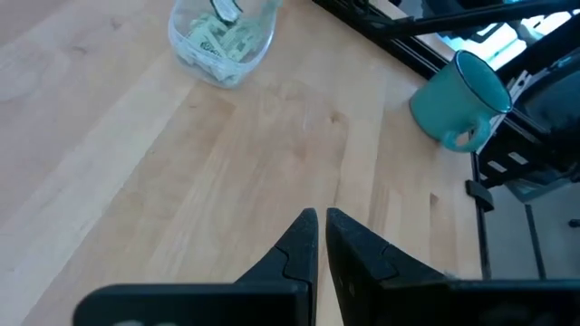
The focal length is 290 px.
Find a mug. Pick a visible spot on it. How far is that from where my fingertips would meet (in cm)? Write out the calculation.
Where the fingertips would meet: at (319, 217), depth: about 11.0 cm
Mug: at (464, 96), depth: about 39.2 cm
Forward = object depth - fingertip depth = 39.2 - 11.0 = 28.2 cm
Right of the fingertips: about 22.2 cm
Down from the fingertips: about -11.3 cm
Straight-line distance = sqrt(forward^2 + right^2 + down^2) = sqrt(28.2^2 + 22.2^2 + (-11.3)^2) = 37.6 cm
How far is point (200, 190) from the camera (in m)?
0.26
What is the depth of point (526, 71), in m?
0.49
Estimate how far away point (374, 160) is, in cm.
37.9
